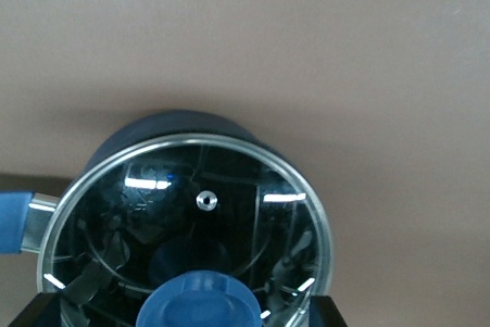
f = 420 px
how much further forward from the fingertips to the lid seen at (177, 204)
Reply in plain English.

About 7.5 centimeters.

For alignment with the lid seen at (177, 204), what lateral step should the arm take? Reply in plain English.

Approximately 1.0 centimeters left.

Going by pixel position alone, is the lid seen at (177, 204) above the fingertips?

Yes.

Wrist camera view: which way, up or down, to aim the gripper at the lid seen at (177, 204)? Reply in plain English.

Move the hand up.

